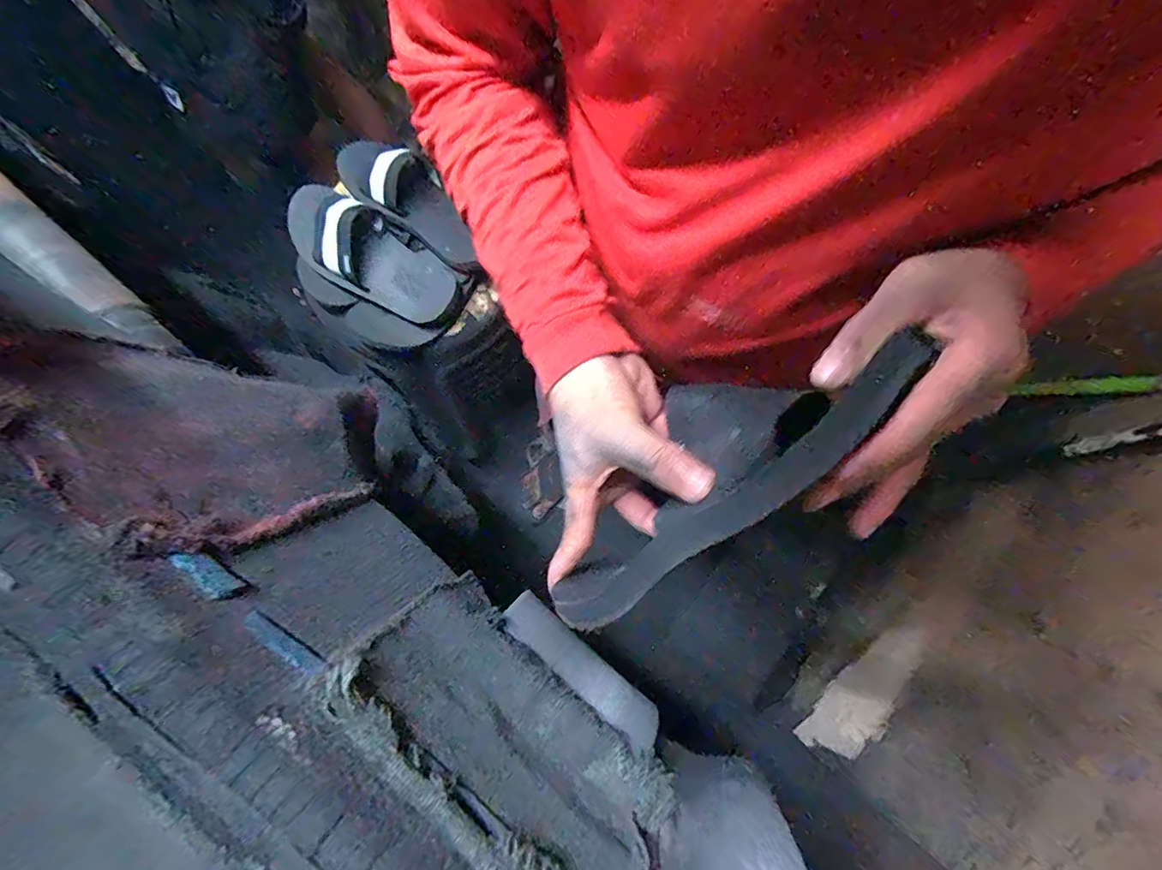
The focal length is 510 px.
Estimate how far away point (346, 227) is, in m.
0.644
